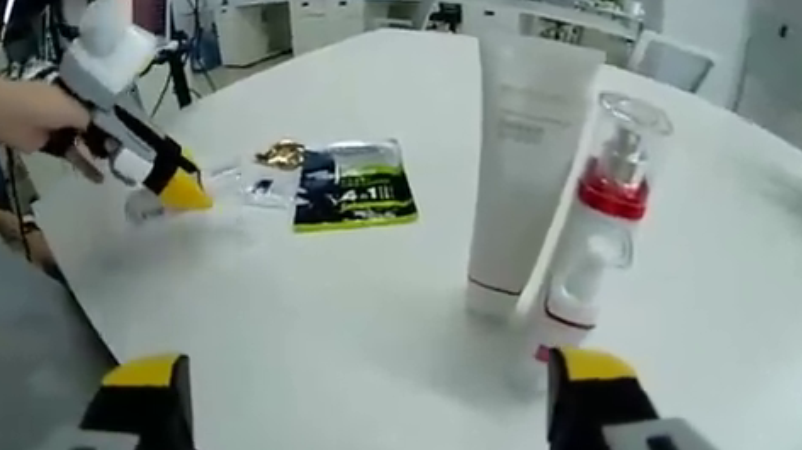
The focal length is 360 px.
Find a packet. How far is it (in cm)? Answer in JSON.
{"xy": [354, 187], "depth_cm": 37.3}
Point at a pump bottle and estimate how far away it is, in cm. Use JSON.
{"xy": [597, 238], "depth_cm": 12.9}
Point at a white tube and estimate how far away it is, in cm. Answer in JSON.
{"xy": [522, 170], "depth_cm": 17.0}
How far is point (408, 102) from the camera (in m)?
0.56
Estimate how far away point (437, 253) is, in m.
0.29
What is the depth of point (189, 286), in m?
0.27
